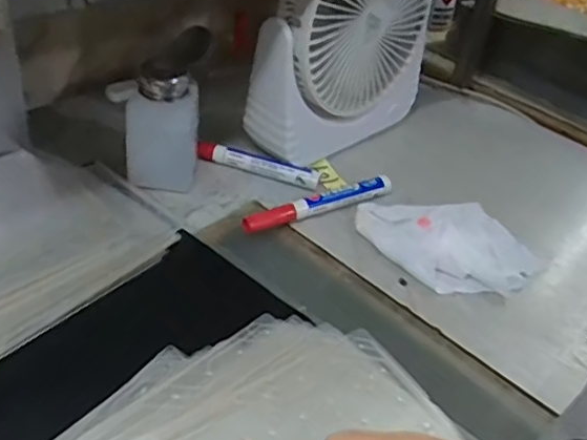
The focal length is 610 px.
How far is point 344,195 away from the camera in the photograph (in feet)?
1.682

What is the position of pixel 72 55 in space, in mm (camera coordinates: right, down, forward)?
(-240, -179, 649)

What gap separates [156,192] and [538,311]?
0.309m

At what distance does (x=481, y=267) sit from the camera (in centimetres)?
47.6

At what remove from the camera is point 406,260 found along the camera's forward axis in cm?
47.0

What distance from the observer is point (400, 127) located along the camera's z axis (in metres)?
0.642

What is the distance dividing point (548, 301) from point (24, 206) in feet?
1.295

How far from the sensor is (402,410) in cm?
33.0

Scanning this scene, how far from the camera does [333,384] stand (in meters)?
0.333

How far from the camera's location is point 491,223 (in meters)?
0.522

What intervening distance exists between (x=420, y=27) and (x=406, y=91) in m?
0.071

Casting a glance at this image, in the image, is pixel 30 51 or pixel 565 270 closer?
pixel 565 270

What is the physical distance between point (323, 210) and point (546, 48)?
38.3 centimetres

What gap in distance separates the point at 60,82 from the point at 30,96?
0.043m

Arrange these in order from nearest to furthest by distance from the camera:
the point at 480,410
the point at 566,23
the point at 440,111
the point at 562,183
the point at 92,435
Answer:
the point at 92,435
the point at 480,410
the point at 562,183
the point at 440,111
the point at 566,23

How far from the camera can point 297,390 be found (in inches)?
12.88

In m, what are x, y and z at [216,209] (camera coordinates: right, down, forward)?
(-0.064, -0.009, 0.505)

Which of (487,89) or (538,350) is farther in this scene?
(487,89)

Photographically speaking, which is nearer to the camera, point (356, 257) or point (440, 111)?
point (356, 257)

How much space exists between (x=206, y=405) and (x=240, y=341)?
4.9 cm

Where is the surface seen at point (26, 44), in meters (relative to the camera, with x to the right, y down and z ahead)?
(-0.265, -0.174, 0.593)

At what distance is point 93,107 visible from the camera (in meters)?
0.637

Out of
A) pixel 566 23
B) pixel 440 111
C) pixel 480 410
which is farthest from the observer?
pixel 566 23
